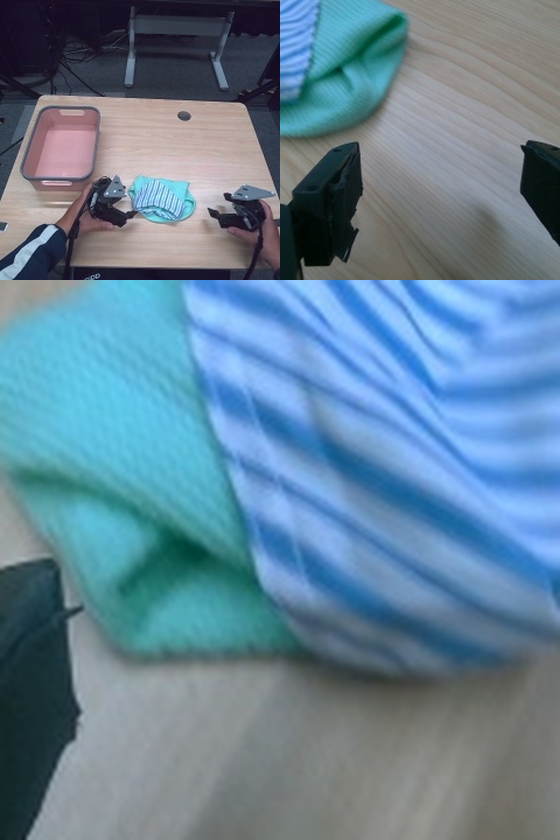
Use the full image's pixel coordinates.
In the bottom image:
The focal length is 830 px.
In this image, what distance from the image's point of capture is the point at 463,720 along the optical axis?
0.13 metres

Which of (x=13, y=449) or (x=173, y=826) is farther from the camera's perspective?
(x=13, y=449)

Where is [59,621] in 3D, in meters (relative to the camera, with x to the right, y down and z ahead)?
(-0.026, 0.007, 0.100)

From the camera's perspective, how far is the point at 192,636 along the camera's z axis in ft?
0.45

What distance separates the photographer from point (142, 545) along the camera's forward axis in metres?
0.14

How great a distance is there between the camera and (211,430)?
135 mm

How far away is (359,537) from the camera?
124 mm

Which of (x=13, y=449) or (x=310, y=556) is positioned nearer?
(x=310, y=556)

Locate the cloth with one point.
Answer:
(458, 411)

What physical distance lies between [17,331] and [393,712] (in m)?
0.10

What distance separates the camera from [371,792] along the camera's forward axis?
12.4 centimetres

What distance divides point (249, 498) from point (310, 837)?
0.05 meters

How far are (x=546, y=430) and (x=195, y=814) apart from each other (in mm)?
78

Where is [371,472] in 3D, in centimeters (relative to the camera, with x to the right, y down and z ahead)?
(1.3, -1.3, 12.2)

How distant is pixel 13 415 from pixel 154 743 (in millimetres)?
64

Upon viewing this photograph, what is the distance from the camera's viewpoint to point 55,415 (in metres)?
0.15

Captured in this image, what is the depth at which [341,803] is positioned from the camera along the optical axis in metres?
0.12
